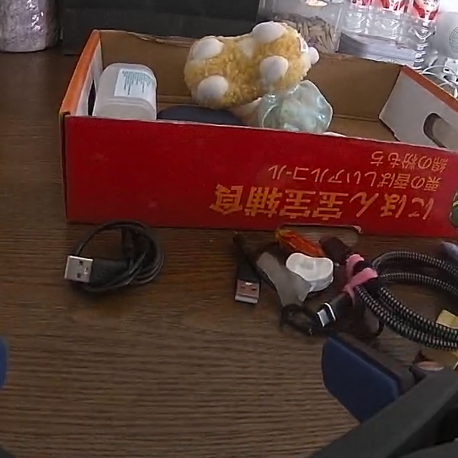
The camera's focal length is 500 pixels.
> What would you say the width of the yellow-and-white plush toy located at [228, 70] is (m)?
about 0.051 m
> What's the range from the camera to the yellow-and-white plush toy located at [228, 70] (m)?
about 0.372 m
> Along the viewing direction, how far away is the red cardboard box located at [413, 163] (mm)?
about 281 mm
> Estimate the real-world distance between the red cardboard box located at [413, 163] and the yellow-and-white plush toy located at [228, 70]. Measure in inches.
about 6.3 in
